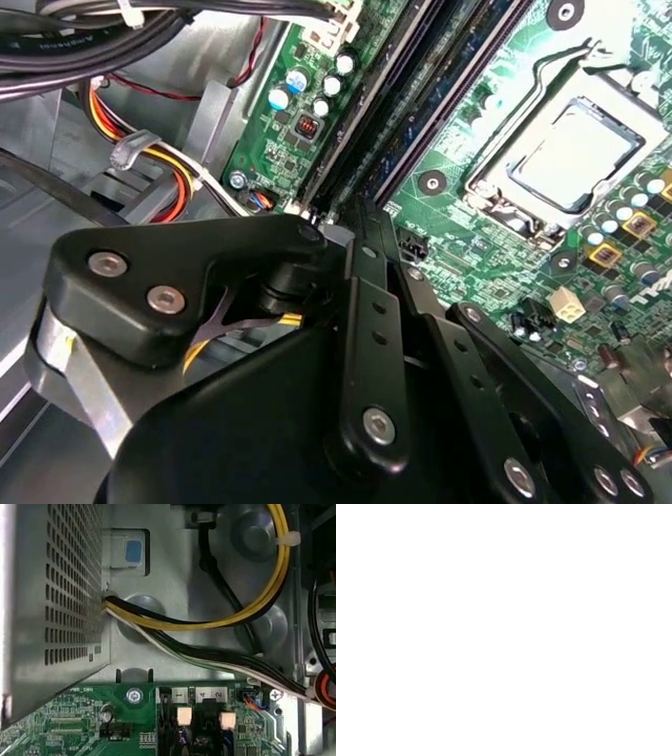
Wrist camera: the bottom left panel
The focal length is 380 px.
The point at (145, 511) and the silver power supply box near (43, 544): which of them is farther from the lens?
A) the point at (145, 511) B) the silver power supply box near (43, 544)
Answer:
A
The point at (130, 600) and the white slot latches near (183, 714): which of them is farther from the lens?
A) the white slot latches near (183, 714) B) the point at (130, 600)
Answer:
B
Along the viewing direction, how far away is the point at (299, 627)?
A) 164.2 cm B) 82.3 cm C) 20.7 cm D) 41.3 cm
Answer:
C
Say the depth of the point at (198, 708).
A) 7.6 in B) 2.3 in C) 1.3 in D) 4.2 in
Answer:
A
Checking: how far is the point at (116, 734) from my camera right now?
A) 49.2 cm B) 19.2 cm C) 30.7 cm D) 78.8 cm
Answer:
B
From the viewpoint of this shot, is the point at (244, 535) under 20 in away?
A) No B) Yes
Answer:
B
